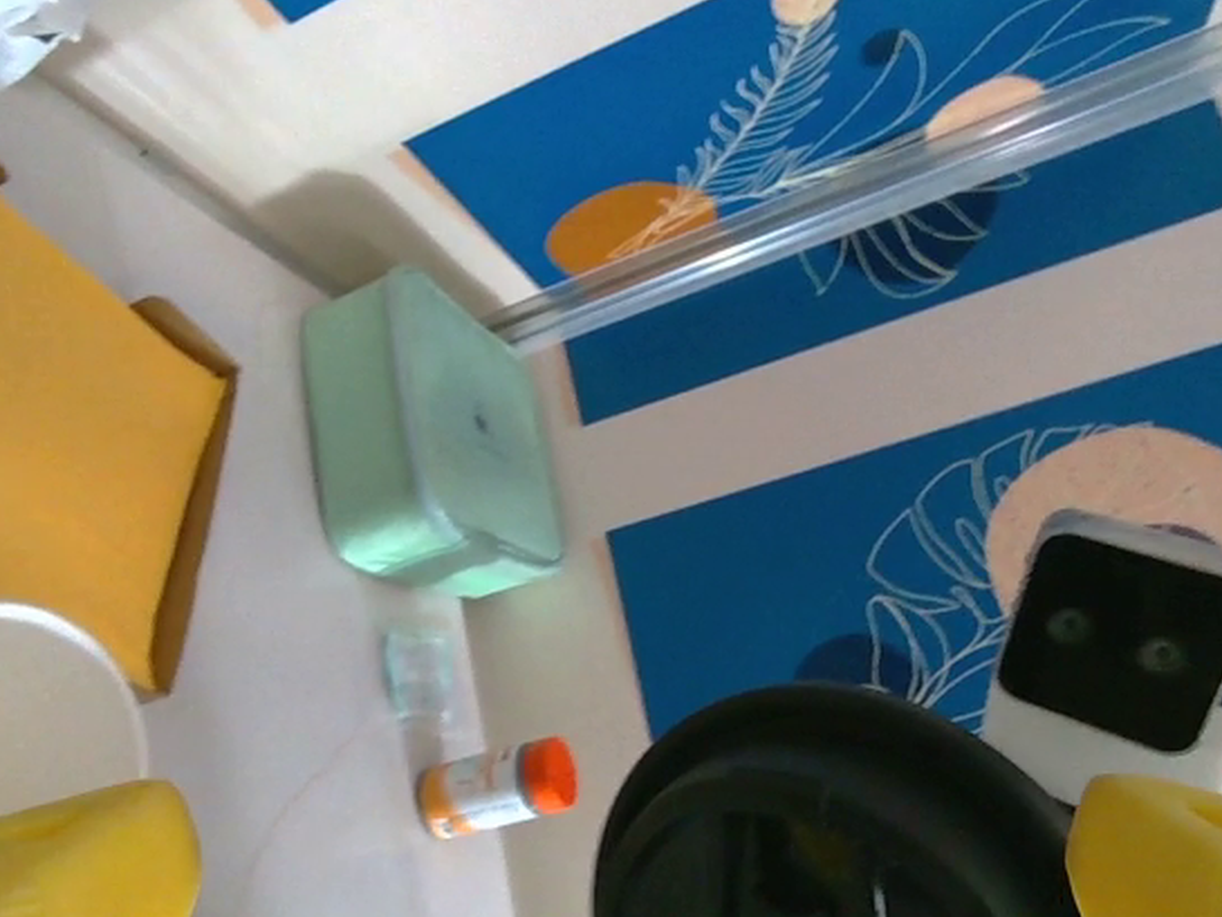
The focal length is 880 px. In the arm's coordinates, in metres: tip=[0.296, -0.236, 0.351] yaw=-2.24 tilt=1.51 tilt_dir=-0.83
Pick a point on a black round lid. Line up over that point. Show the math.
Black round lid: pixel (826, 868)
Where the gripper would land: left of the picture
Error right in the picture ≈ 0.039 m
Error up in the picture ≈ 0.013 m
Picture right, in the arm's axes = (cos(yaw), sin(yaw)) = (cos(-2.24), sin(-2.24)) = (-0.620, -0.784)
Picture up, in the arm's axes = (-sin(yaw), cos(yaw)) = (0.784, -0.620)
Move = error right × picture right + error up × picture up = 0.039 × (-0.620, -0.784) + 0.013 × (0.784, -0.620) = (-0.014, -0.039) m
New position = tip + move = (0.296, -0.236) + (-0.014, -0.039) = (0.282, -0.275) m
Length of the move = √((-0.014)² + (-0.039)²) = 0.041 m
Already lined up (within 0.02 m)? 0.041 ≥ 0.02, so no
